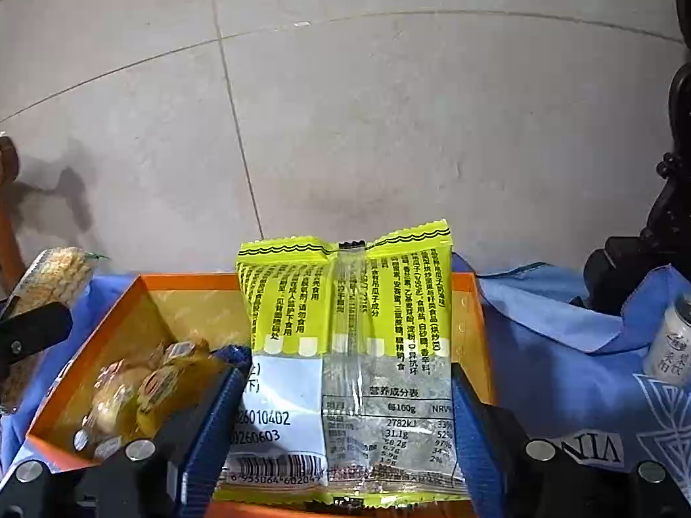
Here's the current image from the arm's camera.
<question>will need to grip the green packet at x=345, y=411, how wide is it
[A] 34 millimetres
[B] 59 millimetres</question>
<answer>B</answer>
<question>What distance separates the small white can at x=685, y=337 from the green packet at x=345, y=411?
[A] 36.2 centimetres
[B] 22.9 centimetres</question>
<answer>A</answer>
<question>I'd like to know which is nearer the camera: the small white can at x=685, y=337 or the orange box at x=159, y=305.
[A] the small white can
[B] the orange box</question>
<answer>A</answer>
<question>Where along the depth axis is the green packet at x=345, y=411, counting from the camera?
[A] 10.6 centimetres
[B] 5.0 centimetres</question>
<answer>A</answer>
